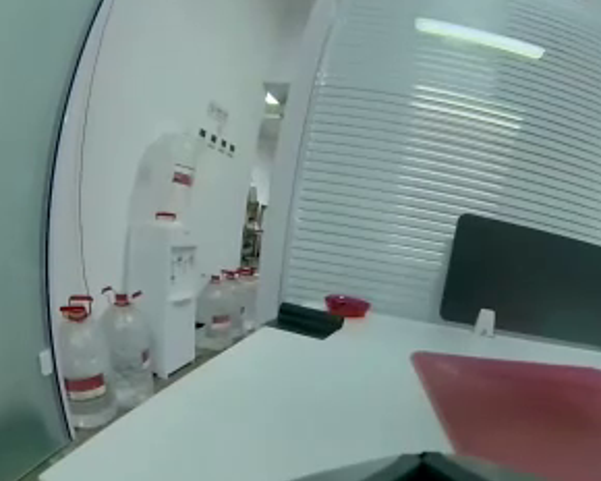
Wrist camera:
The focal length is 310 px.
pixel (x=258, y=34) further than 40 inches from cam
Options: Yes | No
Yes
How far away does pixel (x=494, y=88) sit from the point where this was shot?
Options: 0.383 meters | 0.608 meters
0.608 meters
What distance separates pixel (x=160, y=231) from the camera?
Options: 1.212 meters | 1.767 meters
1.767 meters
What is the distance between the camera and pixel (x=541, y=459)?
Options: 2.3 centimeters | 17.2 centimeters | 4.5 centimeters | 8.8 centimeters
17.2 centimeters
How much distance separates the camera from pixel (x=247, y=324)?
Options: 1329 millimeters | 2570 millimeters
2570 millimeters
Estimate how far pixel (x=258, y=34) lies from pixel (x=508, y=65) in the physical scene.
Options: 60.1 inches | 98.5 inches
98.5 inches
